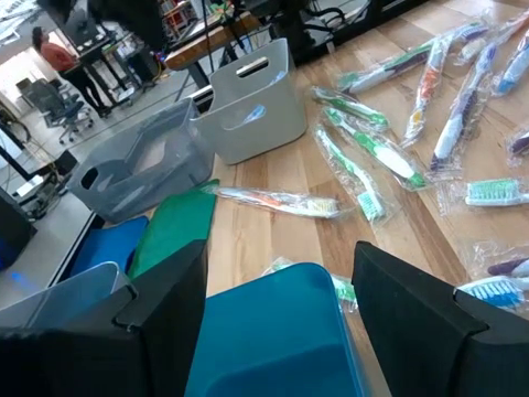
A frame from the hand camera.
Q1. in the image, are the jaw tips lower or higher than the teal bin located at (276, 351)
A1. higher

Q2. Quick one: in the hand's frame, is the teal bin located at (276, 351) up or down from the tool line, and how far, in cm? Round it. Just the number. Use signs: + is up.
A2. -12

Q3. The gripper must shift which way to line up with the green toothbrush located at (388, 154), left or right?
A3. right

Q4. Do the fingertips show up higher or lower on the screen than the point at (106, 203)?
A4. lower

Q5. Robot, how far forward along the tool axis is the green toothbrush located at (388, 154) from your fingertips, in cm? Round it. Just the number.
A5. 24

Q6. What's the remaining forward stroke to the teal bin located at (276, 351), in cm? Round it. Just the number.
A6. 9

